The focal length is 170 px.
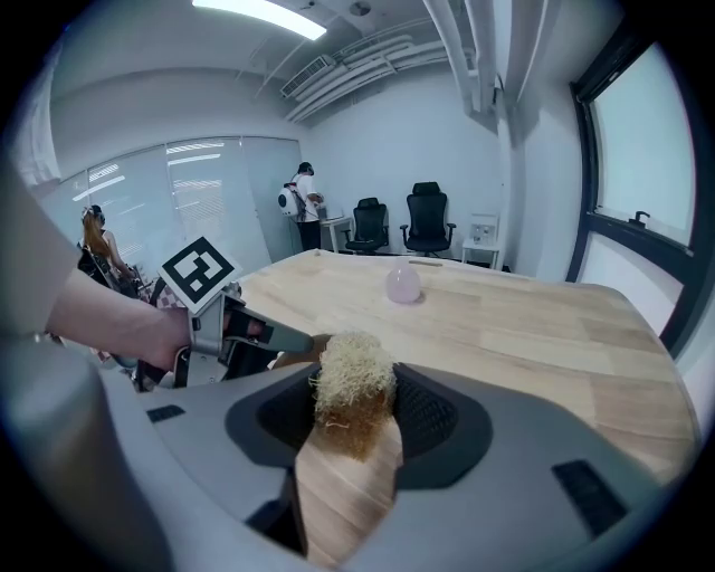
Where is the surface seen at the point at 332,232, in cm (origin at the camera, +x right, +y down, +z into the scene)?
(-40.4, -76.4, 257.3)

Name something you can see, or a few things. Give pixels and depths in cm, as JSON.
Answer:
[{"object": "standing person", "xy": [298, 208], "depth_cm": 214.7}]

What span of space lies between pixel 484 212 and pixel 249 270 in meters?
3.34

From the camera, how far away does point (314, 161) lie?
270.7 cm

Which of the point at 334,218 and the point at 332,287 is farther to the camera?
the point at 334,218

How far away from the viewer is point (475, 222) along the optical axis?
178.2 cm

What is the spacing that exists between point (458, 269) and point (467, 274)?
0.04 metres

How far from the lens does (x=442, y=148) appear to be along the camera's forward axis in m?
1.66

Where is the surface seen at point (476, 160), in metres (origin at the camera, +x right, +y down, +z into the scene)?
(1.427, -1.460, 1.511)

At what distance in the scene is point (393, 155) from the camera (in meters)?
2.02

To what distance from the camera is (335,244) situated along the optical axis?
105.20 inches

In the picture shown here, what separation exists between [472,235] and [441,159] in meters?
1.04

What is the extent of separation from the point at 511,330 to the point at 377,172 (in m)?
2.65

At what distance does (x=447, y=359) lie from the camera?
0.21 metres

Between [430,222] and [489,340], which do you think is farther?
[430,222]

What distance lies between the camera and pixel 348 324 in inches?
12.45

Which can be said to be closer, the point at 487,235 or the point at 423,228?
the point at 487,235

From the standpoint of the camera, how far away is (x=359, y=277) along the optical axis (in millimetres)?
513
